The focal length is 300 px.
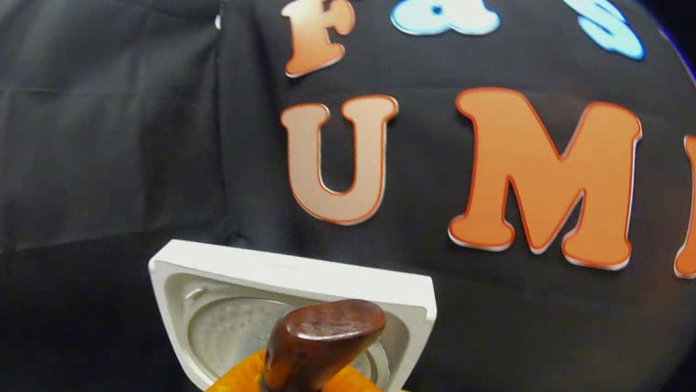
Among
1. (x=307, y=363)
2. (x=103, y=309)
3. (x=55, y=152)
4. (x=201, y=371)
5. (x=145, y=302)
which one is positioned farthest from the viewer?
(x=145, y=302)

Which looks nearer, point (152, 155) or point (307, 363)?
point (307, 363)

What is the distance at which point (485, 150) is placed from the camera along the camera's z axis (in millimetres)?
470

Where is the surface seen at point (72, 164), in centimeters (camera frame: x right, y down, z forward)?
(-64.0, -10.4, 45.8)

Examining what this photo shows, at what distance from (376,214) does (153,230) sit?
1.774 feet

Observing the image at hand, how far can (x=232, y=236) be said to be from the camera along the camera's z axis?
0.777 metres

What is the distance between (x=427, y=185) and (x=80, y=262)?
825 millimetres

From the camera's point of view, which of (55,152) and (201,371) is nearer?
(201,371)

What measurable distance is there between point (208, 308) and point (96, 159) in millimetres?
606

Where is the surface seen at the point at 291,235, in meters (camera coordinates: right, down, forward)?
(-0.137, 0.110, 0.704)

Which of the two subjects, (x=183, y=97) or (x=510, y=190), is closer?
(x=510, y=190)

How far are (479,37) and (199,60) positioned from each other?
0.733 metres

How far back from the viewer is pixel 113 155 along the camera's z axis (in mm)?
519

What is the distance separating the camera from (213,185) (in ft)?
2.417

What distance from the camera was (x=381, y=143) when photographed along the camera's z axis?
568 mm

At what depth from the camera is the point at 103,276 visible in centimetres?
52.4

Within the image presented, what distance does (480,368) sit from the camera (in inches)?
18.13

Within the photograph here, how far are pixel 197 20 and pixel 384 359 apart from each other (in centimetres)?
102.7

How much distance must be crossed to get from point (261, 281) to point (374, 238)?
0.428 meters

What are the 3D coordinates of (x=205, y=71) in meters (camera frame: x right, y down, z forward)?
(-0.392, -0.427, 0.712)

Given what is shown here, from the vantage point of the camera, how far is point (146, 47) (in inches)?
21.29

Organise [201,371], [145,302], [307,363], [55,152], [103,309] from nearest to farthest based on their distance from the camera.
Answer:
[307,363], [201,371], [55,152], [103,309], [145,302]

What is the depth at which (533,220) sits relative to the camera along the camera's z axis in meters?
0.429
